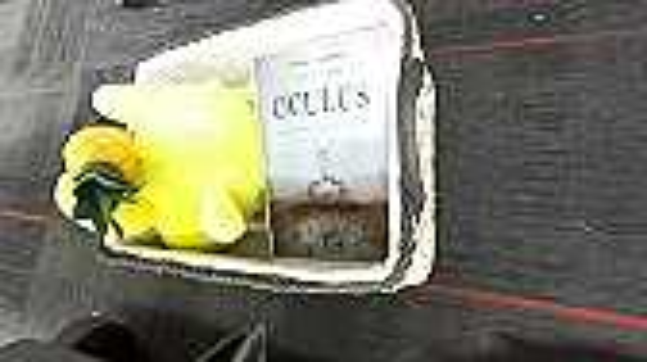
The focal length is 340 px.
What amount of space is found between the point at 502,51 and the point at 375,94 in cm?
21.7

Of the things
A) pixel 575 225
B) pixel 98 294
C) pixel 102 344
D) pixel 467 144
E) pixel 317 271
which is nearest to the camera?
pixel 317 271

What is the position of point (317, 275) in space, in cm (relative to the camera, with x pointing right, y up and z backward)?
(0.3, -8.4, -30.8)

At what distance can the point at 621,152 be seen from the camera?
1.225ft

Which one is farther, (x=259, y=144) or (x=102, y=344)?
(x=102, y=344)

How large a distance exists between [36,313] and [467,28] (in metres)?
0.979

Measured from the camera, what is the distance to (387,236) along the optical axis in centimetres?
38.3

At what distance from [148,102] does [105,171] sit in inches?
3.78

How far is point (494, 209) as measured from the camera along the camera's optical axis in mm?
412

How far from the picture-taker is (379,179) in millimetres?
378

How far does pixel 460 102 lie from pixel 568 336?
302 millimetres

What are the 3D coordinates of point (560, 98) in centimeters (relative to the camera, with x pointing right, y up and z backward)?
(30.1, 10.5, -40.9)

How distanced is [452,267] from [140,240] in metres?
0.409

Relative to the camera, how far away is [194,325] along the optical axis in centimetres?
55.1

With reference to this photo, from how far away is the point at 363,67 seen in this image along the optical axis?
0.365m

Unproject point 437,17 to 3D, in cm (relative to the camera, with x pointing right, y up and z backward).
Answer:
(18.0, 24.5, -49.2)

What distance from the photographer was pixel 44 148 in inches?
32.37

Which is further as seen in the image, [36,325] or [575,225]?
[36,325]

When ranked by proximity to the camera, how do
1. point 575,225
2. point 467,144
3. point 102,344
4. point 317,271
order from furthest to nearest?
point 102,344
point 467,144
point 575,225
point 317,271

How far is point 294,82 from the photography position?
0.402 meters

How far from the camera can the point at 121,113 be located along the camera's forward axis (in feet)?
1.293

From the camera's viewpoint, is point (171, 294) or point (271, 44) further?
point (171, 294)

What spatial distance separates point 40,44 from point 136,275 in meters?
0.768
